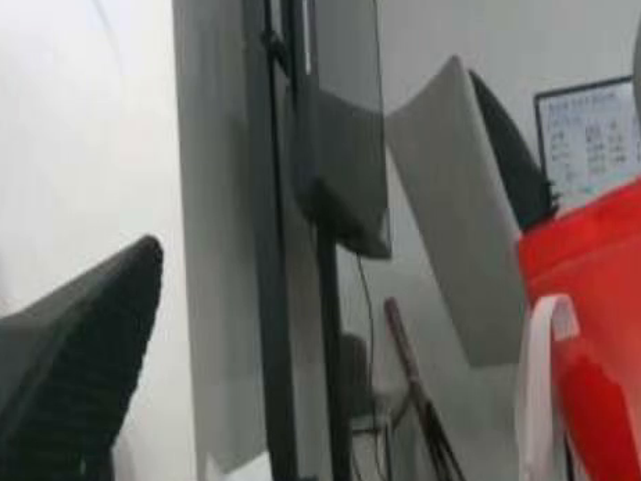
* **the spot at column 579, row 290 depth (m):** 0.42
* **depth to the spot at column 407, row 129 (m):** 2.02
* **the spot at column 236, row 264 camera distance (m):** 1.23
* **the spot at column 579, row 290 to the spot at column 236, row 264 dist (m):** 0.87
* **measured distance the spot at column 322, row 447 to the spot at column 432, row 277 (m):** 1.73
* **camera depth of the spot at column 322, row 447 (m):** 1.48
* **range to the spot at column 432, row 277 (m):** 3.11
